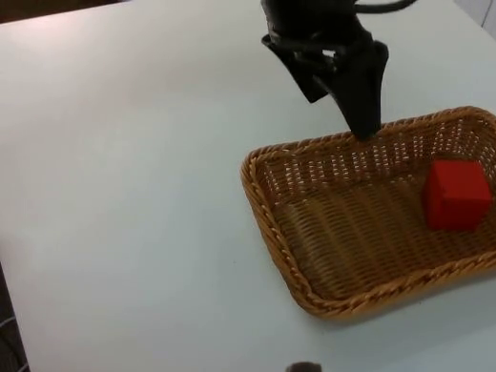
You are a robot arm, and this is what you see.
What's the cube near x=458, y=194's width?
roughly 6.7 cm
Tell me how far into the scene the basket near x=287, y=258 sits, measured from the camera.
roughly 49.6 cm
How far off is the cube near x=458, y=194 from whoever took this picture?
roughly 55.2 cm
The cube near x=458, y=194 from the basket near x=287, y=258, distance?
roughly 18.0 cm
